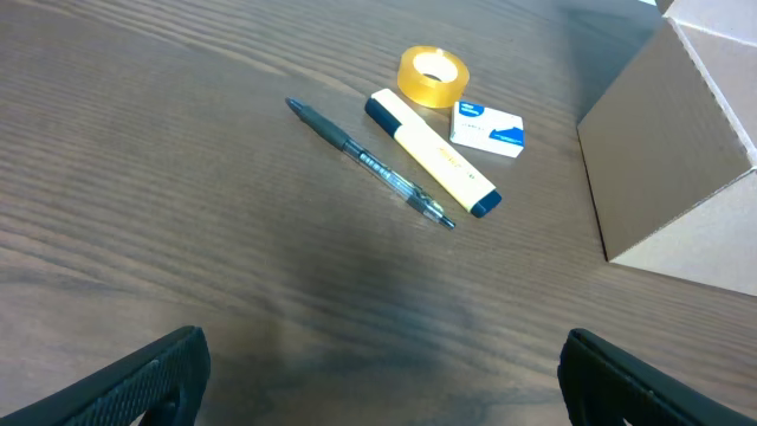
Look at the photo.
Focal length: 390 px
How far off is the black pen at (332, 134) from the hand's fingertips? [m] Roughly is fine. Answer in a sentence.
From the fingertips, the distance to the black pen comes to 0.18 meters.

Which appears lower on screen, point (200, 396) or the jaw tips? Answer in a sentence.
Point (200, 396) is lower in the photo.

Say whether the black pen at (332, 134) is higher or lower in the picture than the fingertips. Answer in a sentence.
In the picture, the black pen at (332, 134) appears higher than the fingertips.

